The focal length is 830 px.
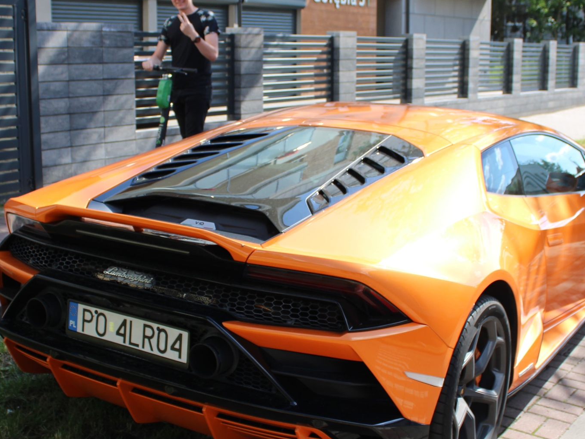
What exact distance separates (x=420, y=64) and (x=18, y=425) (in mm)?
15101

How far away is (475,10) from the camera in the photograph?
29551mm

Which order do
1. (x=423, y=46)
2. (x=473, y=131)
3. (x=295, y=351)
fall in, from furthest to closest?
1. (x=423, y=46)
2. (x=473, y=131)
3. (x=295, y=351)

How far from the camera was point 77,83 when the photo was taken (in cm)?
935

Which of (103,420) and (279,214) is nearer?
(279,214)

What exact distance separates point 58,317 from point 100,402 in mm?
753

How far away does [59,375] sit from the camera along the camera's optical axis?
3.22 metres

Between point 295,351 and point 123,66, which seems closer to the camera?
point 295,351

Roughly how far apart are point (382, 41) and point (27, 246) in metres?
13.8

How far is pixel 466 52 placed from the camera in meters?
19.9

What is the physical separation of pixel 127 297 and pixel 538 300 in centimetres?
194

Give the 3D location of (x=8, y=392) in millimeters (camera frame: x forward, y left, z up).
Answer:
(3842, 1317, -802)

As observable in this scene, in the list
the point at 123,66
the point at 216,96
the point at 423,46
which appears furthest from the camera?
the point at 423,46

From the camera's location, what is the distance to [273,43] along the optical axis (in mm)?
13019

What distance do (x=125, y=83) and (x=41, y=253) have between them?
676 centimetres

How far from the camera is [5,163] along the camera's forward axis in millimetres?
8697

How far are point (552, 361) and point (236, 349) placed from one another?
8.57 feet

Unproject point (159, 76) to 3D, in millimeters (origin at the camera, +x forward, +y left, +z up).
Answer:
(10720, 1735, 1856)

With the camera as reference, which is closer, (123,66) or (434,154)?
(434,154)

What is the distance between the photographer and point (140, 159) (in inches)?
159

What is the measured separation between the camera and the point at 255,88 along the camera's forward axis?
12.4 meters

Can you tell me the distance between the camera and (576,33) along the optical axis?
4689cm

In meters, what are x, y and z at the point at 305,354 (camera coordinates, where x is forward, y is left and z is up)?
(2.72, -0.04, -0.44)
